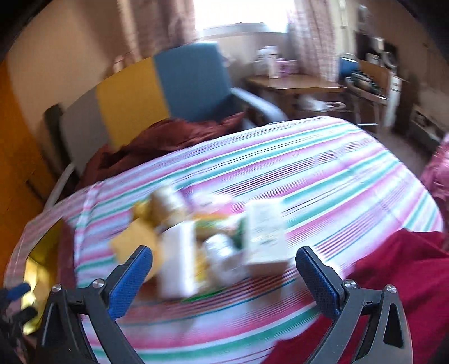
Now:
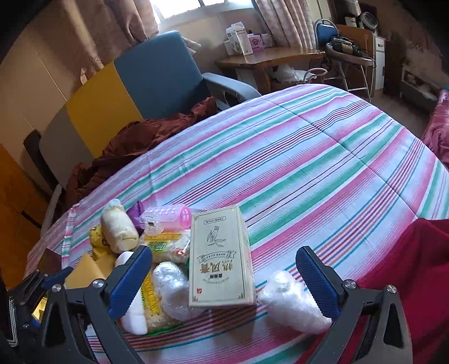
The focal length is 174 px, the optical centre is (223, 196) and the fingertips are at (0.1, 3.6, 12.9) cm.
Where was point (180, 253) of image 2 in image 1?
[228, 230]
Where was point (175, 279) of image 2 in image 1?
[228, 247]
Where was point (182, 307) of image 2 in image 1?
[232, 270]
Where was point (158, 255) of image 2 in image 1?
[209, 230]
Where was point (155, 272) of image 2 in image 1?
[206, 243]
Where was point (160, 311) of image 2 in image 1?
[207, 277]
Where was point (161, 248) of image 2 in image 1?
[210, 226]
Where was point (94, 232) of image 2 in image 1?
[141, 205]
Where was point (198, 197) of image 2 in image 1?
[236, 193]
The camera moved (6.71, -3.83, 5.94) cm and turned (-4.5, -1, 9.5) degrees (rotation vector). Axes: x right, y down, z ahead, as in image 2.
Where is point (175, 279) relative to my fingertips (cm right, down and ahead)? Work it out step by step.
In image 1: (228, 247)
Lens distortion: too large to triangulate
Depth by eye: about 16.0 cm
Right of the camera: about -4.9 cm
Down from the camera: about 8.6 cm
From the fingertips = (right, down, depth) - fingertips = (-4.9, 8.6, 16.0) - (0.1, 3.6, 12.9) = (-5.0, 5.0, 3.1) cm
Would the fingertips close on that exact spot? no
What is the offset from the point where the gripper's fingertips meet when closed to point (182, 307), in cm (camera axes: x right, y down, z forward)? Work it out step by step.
In image 1: (232, 270)
Lens distortion: too large to triangulate
Depth by eye: about 14.6 cm
Right of the camera: about -4.2 cm
Down from the camera: about 11.3 cm
From the fingertips = (right, down, depth) - fingertips = (-4.2, 11.3, 14.6) - (0.1, 3.6, 12.9) = (-4.3, 7.7, 1.7) cm
Would the fingertips close on that exact spot? no
